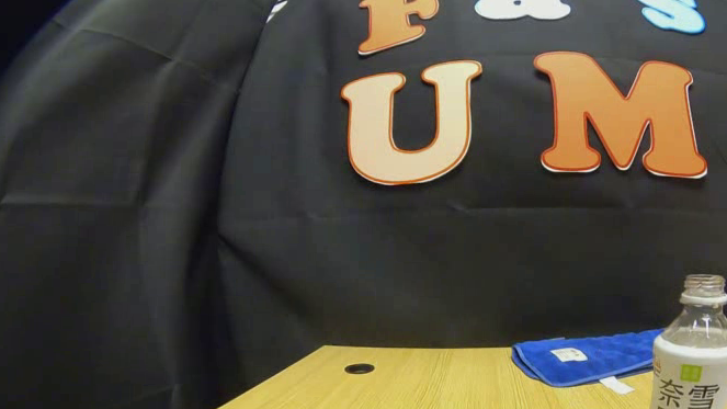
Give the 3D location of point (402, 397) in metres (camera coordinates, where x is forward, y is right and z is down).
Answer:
(0.441, 0.043, 0.317)

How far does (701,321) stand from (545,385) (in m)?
0.407

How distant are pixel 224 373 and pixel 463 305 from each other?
63.6 cm

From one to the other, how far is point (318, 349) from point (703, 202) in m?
0.973

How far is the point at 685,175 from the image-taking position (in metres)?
0.513

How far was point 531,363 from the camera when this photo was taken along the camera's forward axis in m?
0.494

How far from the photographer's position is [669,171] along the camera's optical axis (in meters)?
0.530

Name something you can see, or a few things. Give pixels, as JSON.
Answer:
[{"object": "uncapped water bottle", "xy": [693, 374]}]

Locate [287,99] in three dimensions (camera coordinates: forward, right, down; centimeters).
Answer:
(89.4, -21.5, -32.1)

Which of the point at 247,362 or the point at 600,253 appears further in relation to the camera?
the point at 247,362

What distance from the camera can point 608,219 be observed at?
581 mm

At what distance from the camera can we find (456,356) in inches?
24.12

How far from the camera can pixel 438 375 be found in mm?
524

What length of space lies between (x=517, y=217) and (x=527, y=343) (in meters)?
0.289

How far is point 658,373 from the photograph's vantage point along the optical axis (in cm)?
12.0

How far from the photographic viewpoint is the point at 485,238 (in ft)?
2.189

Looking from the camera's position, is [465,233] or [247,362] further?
[247,362]
